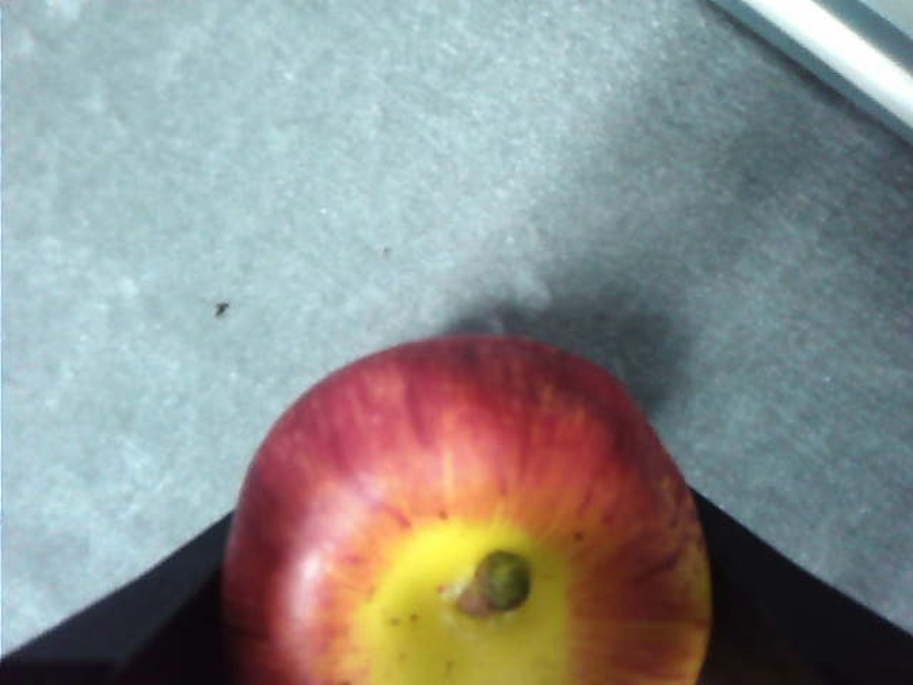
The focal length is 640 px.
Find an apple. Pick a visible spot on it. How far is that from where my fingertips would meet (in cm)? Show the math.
Where the fingertips would meet: at (473, 495), depth ≈ 12.3 cm
Apple: at (467, 513), depth ≈ 7.1 cm
Ahead = object depth - fingertip depth = 7.1 - 12.3 = -5.2 cm
Right of the fingertips ≈ -0.1 cm
Down from the fingertips ≈ -1.0 cm
Total distance = sqrt(ahead^2 + right^2 + down^2) = sqrt((-5.2)^2 + (-0.1)^2 + (-1.0)^2) = 5.3 cm
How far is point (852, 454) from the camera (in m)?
0.134
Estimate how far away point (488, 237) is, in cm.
13.8
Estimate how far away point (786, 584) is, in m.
0.081
